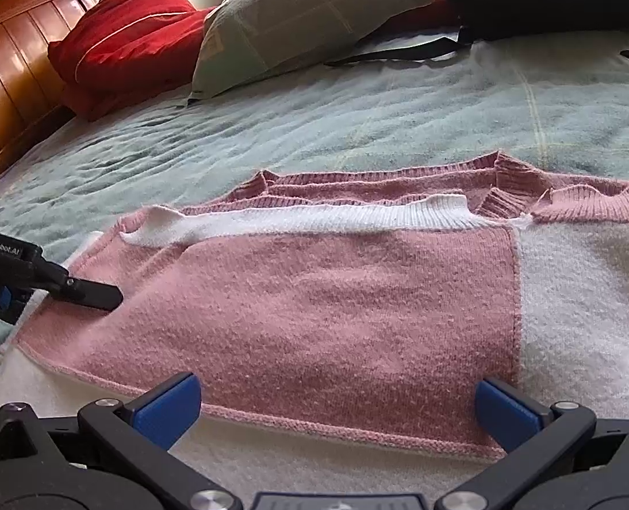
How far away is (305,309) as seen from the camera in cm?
19.8

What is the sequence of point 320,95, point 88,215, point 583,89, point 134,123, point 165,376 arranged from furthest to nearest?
1. point 134,123
2. point 320,95
3. point 88,215
4. point 583,89
5. point 165,376

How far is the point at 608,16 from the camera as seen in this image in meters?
0.47

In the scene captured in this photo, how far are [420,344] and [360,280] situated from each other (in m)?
0.05

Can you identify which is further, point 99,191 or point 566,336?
point 99,191

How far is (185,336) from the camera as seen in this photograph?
0.677ft

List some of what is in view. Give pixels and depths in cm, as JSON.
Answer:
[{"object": "grey pillow", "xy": [297, 6], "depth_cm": 64.7}, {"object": "green bedspread", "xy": [470, 115], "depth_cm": 35.4}]

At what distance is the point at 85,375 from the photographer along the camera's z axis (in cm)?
20.8

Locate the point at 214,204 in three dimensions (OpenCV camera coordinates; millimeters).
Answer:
(-80, -40, 333)

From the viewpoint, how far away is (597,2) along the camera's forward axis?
0.45 m

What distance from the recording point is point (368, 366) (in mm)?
163

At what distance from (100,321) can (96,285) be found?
2.6cm

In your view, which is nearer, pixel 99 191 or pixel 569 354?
pixel 569 354

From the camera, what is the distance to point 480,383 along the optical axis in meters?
0.12

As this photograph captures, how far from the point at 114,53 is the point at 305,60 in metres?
0.59

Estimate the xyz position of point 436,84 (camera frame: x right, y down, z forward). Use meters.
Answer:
(0.135, -0.196, 0.446)

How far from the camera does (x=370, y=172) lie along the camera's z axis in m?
0.31

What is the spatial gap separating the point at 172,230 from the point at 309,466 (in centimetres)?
21.5
